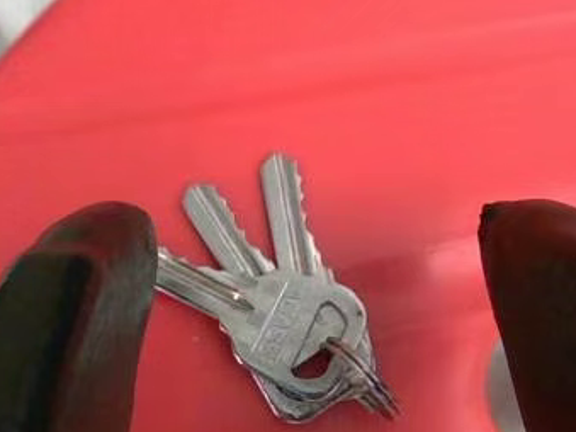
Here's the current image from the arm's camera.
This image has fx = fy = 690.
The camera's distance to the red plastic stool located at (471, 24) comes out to 14.7 cm.
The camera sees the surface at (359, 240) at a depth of 12.4 cm.
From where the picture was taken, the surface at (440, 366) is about 11.5 cm away.
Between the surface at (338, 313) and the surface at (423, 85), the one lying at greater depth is the surface at (423, 85).
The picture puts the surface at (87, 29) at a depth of 14.2 cm.
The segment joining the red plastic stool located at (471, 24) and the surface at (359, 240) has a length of 5.8 cm.
